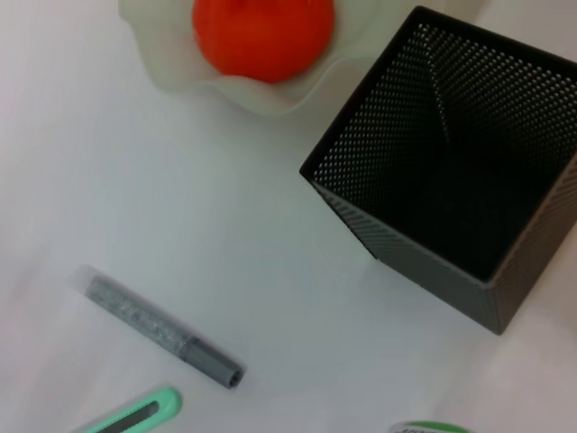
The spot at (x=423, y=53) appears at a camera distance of 20 cm.
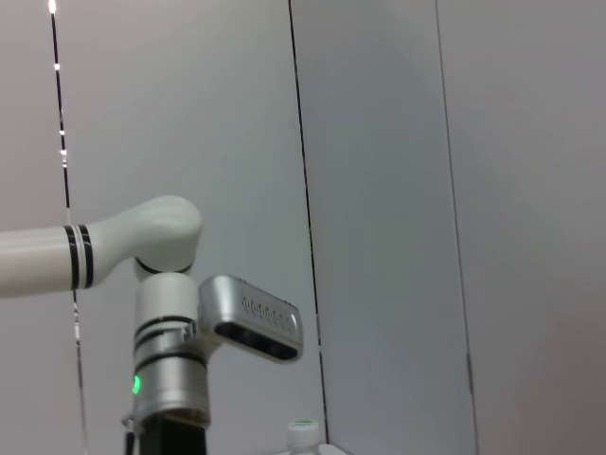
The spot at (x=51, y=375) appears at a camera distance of 87 cm.
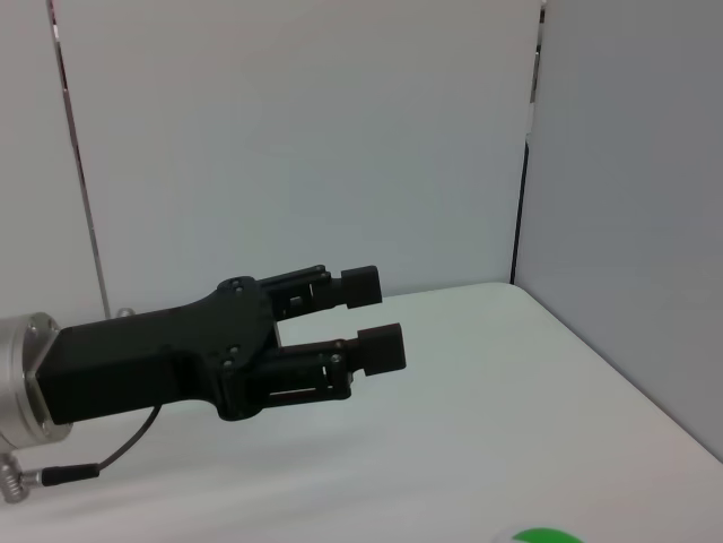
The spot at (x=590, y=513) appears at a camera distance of 44 cm.
